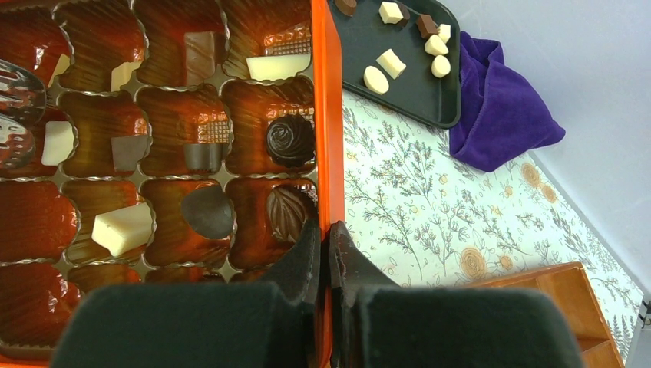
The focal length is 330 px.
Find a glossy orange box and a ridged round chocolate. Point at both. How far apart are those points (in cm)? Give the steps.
Glossy orange box: at (84, 78), depth ≈ 17.8 cm
Ridged round chocolate: at (290, 130), depth ≈ 17.0 cm
Difference across the image ≈ 11.7 cm
Depth difference = 17.8 − 17.0 = 0.8 cm
Distance = √(difference across the image² + depth difference²) = √(11.7² + 0.8²) = 11.7 cm
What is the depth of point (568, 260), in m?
0.463
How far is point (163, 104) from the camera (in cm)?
17.8
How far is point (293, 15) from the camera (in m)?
0.168
